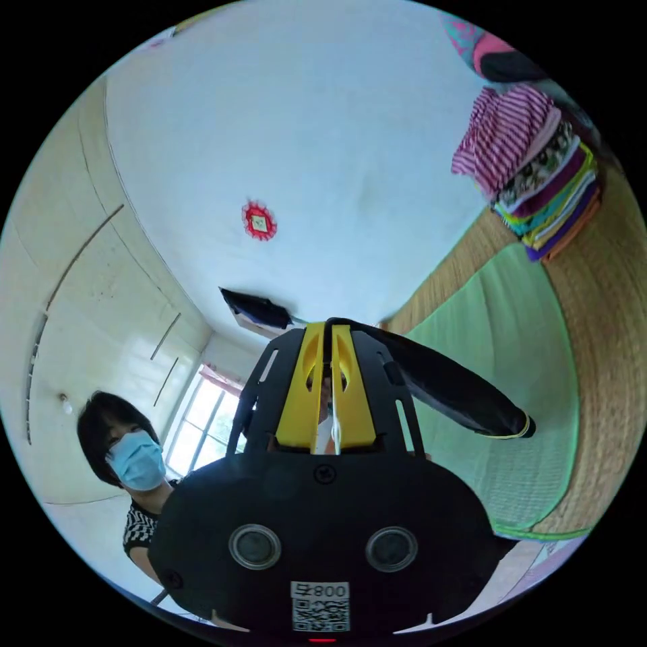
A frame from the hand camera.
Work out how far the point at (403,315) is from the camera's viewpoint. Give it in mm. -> 1533
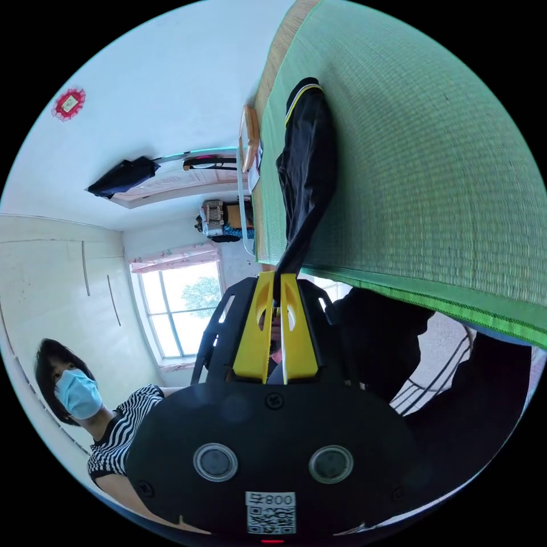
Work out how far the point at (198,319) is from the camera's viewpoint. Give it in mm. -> 3927
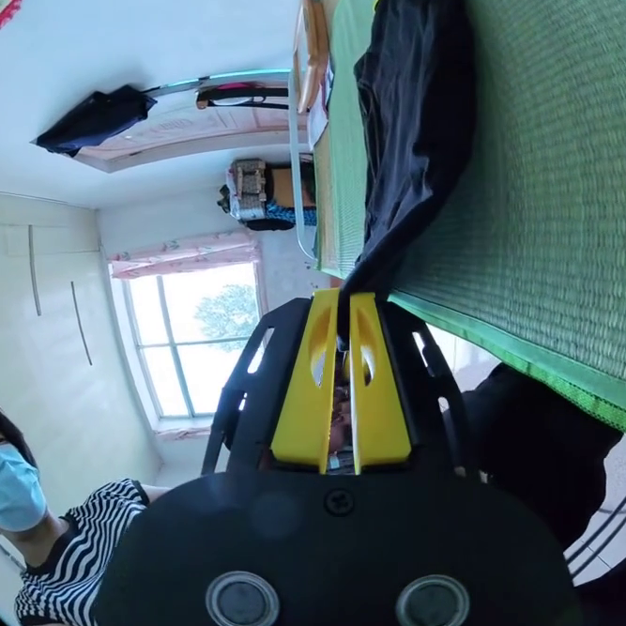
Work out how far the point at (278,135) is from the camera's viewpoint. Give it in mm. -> 2153
